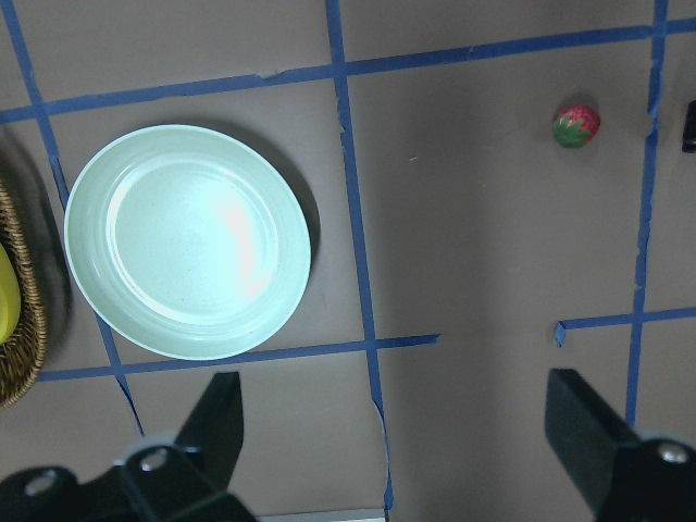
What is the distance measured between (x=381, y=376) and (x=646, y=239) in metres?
0.26

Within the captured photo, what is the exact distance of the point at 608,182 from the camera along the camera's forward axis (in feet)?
1.35

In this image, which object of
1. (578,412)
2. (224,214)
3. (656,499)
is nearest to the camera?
(656,499)

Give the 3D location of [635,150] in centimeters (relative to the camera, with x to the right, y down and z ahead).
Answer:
(22.2, -8.7, 40.4)

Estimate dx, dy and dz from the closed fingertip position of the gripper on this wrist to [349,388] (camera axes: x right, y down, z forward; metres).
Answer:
(-0.018, 0.084, 0.321)

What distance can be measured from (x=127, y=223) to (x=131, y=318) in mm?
83

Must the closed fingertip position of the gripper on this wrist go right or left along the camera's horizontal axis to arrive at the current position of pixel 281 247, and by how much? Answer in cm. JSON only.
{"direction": "left", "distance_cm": 7.4}

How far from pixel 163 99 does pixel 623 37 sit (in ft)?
1.15

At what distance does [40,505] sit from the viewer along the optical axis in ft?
0.29

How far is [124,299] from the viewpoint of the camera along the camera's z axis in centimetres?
43.6

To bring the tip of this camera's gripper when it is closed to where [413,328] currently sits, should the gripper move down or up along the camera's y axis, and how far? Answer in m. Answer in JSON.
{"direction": "down", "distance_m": 0.024}

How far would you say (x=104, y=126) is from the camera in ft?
1.32

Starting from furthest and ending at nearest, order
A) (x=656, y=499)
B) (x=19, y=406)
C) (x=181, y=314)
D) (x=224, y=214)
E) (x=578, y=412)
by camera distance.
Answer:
(x=19, y=406) → (x=181, y=314) → (x=224, y=214) → (x=578, y=412) → (x=656, y=499)

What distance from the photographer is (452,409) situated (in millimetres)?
487

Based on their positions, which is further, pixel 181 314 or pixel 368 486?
pixel 368 486

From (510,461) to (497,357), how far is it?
4.77 inches

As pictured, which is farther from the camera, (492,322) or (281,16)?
(492,322)

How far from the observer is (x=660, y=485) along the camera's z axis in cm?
9.1

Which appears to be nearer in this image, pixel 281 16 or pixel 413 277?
pixel 281 16

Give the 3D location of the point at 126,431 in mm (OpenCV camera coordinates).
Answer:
(-226, 170, 500)

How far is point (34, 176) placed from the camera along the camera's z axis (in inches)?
16.41

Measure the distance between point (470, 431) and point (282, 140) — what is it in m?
0.33

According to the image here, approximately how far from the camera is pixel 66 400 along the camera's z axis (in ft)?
1.60

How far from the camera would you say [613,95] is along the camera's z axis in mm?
390

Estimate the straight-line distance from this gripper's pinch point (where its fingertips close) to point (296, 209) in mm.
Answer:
260

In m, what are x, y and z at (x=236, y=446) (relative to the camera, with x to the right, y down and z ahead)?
(-0.032, 0.051, 0.138)

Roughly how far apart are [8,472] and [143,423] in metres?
0.16
